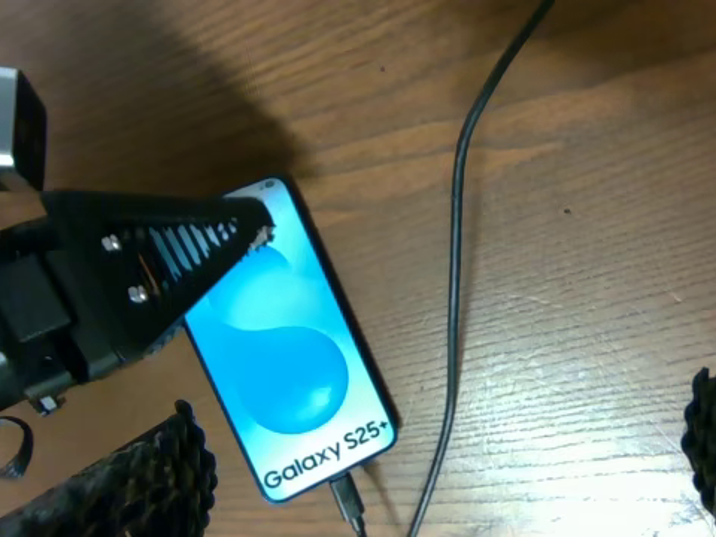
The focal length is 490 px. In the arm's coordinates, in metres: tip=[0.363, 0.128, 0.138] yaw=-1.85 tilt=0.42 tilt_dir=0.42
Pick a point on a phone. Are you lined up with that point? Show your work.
Phone: pixel (281, 348)
Going straight down, the gripper lands at: (515, 306)
Offset right in the image ≈ -0.123 m
Offset up in the image ≈ -0.029 m
Image right, in the arm's axes = (cos(yaw), sin(yaw)) = (cos(-1.85), sin(-1.85)) = (-0.276, -0.961)
Image up, in the arm's axes = (-sin(yaw), cos(yaw)) = (0.961, -0.276)
Move = offset right × image right + offset up × image up = -0.123 × (-0.276, -0.961) + (-0.029) × (0.961, -0.276) = (0.006, 0.126) m
New position = tip + move = (0.363, 0.128) + (0.006, 0.126) = (0.369, 0.254) m
Length of the move = √(0.006² + 0.126²) = 0.126 m
Lined up (within 0.02 m)? 0.126 ≥ 0.02, so no
